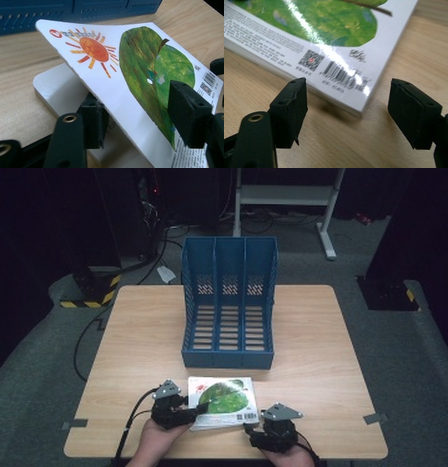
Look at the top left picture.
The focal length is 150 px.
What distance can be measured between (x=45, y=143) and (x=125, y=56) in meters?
0.08

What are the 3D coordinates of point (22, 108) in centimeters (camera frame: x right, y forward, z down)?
(-6.5, 11.6, 1.8)

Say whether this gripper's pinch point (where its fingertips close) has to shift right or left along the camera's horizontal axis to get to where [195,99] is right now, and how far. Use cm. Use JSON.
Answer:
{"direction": "right", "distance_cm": 2.2}

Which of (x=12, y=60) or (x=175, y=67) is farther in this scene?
(x=175, y=67)

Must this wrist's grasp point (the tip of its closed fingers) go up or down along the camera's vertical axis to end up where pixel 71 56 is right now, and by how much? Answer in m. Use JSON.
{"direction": "up", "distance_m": 0.021}

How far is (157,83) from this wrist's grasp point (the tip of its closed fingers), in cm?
1.9

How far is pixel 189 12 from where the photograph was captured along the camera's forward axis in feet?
1.09

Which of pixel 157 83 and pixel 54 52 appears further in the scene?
pixel 54 52

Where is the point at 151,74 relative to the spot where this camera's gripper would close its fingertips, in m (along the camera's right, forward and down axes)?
(0.013, 0.010, -0.014)

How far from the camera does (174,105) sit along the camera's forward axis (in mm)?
86

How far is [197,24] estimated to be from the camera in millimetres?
310

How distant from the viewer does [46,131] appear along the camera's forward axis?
11.1 centimetres

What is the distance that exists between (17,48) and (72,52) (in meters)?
0.09

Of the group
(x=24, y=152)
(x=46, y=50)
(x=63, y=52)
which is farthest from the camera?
(x=46, y=50)

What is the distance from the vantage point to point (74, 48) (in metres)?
0.09

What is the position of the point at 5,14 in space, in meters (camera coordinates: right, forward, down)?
(-0.087, 0.131, -0.058)

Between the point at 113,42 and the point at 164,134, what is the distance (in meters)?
0.08

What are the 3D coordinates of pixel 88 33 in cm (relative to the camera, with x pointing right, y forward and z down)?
(-1.6, 10.4, -3.4)

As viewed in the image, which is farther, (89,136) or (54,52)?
(54,52)

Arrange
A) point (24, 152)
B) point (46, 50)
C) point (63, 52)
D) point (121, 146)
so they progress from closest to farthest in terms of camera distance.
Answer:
point (24, 152)
point (63, 52)
point (121, 146)
point (46, 50)

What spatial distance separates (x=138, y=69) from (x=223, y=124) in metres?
0.07

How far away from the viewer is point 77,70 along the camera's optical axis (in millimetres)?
80

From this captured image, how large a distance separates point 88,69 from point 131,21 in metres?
0.18

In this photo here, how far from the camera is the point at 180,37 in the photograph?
0.25m

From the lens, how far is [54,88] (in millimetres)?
125

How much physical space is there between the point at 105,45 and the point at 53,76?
0.180ft

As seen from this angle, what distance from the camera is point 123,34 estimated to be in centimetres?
14.5
